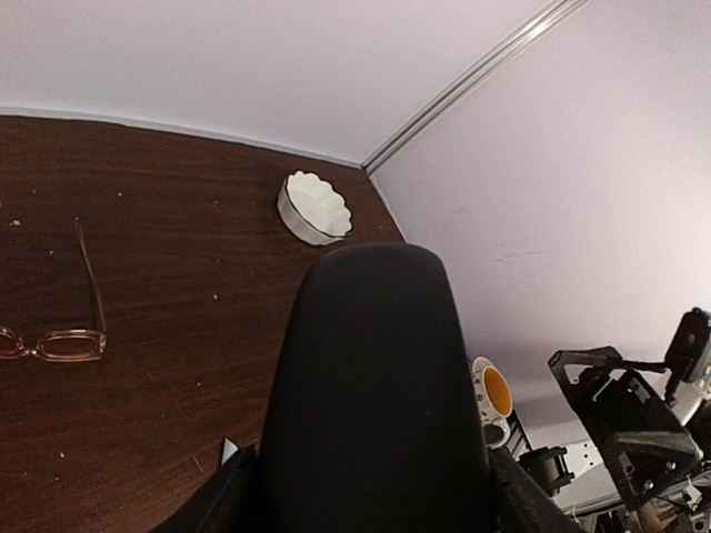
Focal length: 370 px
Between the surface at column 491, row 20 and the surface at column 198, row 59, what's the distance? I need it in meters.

approx 0.586 meters

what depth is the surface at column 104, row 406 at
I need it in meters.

The surface at column 104, row 406 sits about 0.268 meters away.

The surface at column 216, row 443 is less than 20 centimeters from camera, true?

No

